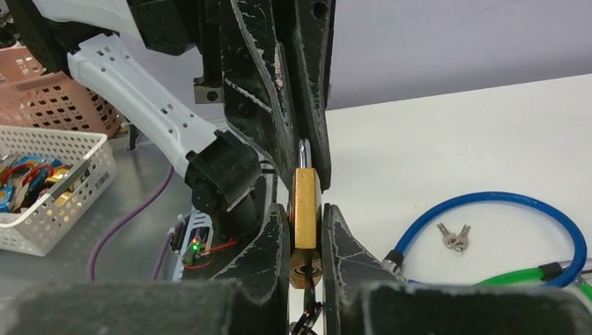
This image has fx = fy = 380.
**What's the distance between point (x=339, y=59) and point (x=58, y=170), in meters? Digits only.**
0.547

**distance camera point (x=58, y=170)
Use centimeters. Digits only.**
68.7

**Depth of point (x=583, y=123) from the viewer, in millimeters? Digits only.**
595

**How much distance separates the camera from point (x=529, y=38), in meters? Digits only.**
0.691

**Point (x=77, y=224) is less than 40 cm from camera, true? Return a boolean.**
False

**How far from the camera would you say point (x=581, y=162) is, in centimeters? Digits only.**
53.5

